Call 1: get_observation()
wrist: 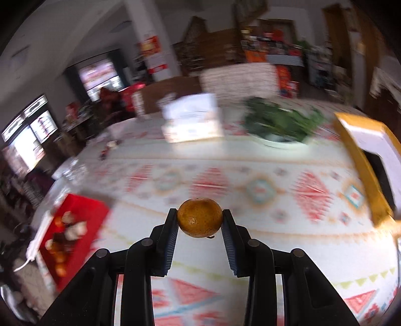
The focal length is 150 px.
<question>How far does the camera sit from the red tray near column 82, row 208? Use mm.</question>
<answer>338</answer>
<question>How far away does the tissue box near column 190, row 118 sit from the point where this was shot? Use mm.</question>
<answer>376</answer>
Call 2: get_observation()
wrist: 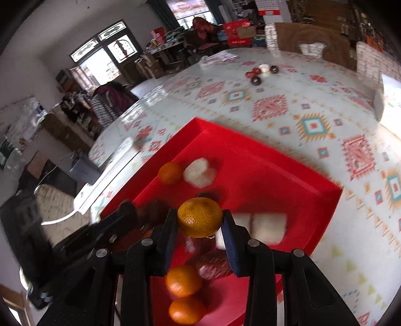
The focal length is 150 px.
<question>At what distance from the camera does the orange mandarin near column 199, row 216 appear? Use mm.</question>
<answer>103</answer>
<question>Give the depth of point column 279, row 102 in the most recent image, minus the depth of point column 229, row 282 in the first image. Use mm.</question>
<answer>92</answer>
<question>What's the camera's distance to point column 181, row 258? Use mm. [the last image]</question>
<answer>159</answer>
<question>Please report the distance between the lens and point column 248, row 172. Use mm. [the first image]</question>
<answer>274</answer>
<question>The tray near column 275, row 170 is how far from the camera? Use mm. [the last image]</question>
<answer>175</answer>
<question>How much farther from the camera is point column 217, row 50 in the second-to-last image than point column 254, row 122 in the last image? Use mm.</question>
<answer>2546</answer>
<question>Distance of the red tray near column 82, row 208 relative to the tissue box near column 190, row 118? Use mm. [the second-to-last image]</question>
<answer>392</answer>
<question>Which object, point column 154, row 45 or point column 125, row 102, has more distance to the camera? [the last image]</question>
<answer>point column 154, row 45</answer>
